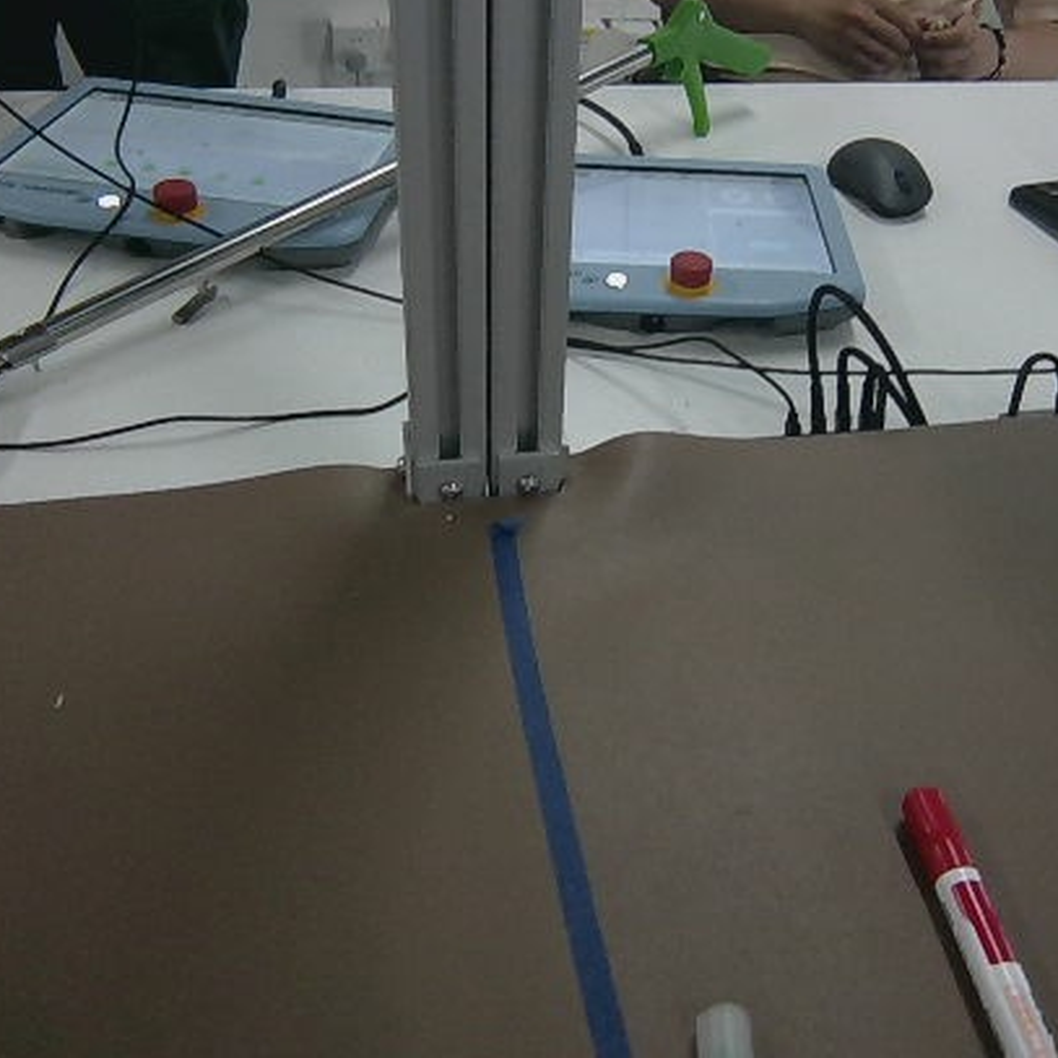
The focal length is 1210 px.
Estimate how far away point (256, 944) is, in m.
0.358
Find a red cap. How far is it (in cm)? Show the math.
Position in the image: (939, 843)
Edge pixels: (918, 790), (949, 869)
Size in pixels = √((949 - 918)² + (869 - 790)²) = 85 px
Actual size ≈ 2.8 cm
Distance = focal length × actual size / size in pixels = 1210 × 2.8 / 85 = 39.9 cm
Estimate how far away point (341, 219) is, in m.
0.855
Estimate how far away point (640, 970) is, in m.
0.362
